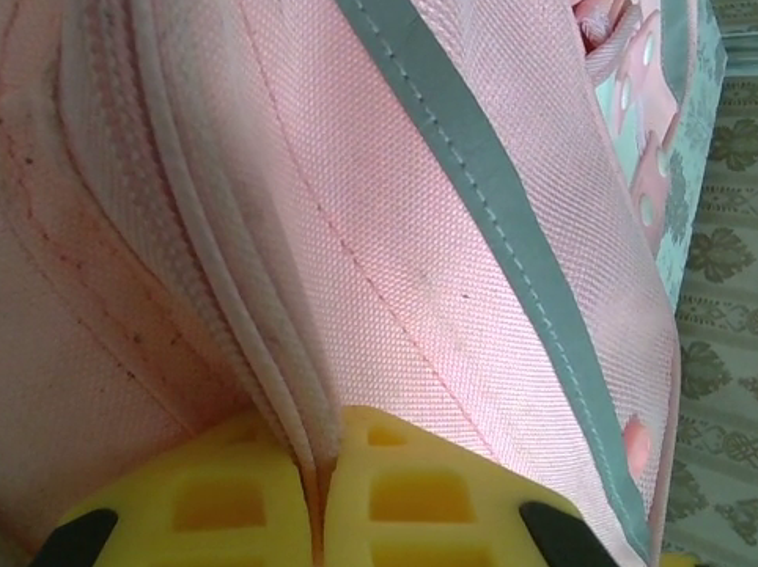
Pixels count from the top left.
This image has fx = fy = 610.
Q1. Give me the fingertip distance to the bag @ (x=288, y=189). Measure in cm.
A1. The bag @ (x=288, y=189) is located 3.9 cm from the end effector's fingertips.

